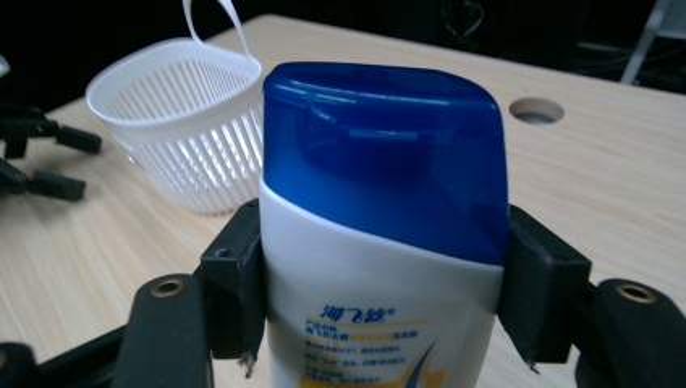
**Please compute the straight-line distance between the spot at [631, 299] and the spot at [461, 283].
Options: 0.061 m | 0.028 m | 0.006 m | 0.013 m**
0.028 m

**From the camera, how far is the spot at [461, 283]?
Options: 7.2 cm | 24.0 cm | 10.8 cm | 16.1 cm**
7.2 cm

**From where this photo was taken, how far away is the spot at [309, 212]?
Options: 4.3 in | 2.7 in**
2.7 in

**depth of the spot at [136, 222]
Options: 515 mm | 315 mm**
315 mm

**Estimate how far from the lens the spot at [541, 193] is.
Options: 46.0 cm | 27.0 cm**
27.0 cm

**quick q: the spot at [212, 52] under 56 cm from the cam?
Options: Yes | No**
Yes

